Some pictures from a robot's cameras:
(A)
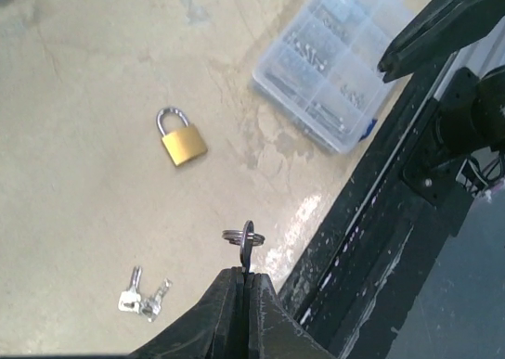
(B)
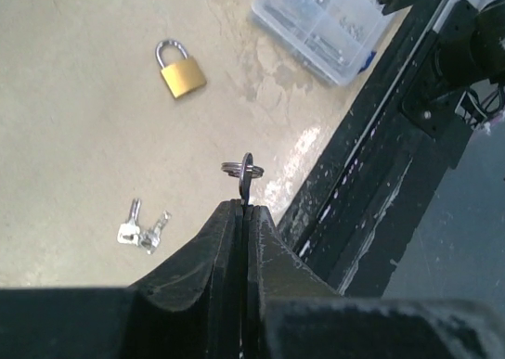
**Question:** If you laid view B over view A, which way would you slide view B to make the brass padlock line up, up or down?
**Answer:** down

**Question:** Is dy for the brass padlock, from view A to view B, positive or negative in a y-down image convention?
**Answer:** negative

